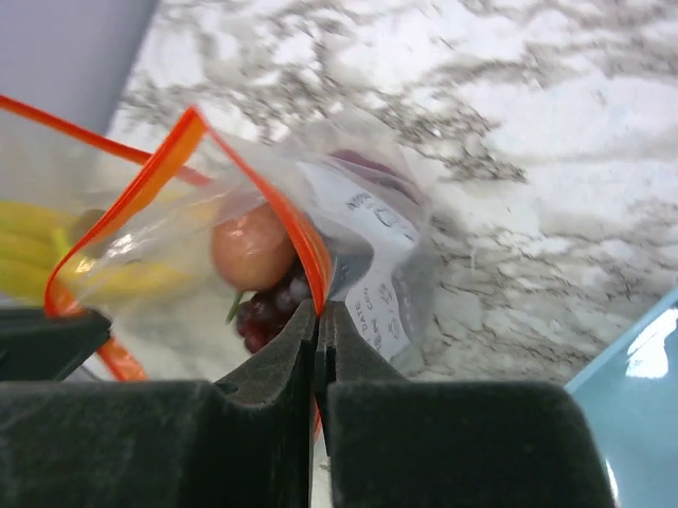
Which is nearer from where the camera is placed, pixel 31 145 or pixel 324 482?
pixel 324 482

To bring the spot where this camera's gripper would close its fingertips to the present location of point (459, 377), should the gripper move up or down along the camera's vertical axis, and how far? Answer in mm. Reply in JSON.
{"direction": "down", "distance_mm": 80}

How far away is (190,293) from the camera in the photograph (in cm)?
47.1

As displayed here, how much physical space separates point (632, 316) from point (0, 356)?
1.202ft

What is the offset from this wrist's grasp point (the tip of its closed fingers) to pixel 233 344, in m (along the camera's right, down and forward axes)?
(-0.105, 0.074, 0.286)

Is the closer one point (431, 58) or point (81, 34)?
point (431, 58)

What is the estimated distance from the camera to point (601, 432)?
28.7cm

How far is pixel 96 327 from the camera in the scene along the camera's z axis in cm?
18.3

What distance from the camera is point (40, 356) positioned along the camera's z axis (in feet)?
0.57

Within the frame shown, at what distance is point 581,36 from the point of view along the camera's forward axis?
335mm

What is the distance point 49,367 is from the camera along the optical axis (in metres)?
0.18

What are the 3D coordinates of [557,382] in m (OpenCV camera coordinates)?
(0.160, 0.094, 0.305)

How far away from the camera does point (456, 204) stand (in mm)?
358

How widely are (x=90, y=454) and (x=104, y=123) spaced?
0.70 metres

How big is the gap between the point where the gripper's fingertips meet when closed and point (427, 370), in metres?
0.23

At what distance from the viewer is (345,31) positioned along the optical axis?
1.427 feet

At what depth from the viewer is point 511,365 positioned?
0.32 m

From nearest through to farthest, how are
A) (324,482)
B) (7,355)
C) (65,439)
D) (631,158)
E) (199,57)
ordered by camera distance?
1. (65,439)
2. (324,482)
3. (7,355)
4. (631,158)
5. (199,57)

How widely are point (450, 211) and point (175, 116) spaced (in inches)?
14.78

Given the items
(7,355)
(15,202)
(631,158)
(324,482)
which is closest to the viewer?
(324,482)

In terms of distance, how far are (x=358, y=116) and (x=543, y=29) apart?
176 mm

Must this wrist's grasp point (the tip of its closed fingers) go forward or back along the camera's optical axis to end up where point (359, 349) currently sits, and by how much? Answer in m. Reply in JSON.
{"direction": "back", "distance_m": 0.054}

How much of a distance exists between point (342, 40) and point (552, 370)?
371mm

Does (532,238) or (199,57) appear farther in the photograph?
(199,57)

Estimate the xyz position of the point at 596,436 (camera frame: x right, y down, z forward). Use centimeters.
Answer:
(17.8, 12.6, 28.7)

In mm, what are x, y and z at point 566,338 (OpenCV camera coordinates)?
(167, 61, 307)

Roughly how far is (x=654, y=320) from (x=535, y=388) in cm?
24.1
